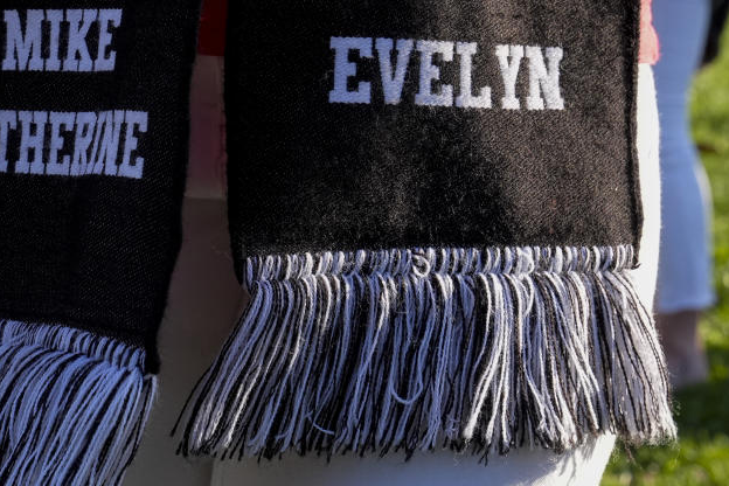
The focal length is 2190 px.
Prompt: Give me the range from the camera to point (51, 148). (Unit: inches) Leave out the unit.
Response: 37.8

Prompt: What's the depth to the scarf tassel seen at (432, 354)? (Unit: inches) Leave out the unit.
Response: 36.2

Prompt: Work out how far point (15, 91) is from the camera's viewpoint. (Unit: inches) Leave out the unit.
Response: 38.4

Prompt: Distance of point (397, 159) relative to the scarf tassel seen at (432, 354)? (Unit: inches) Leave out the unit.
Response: 3.3

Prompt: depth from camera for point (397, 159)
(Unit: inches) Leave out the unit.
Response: 36.2

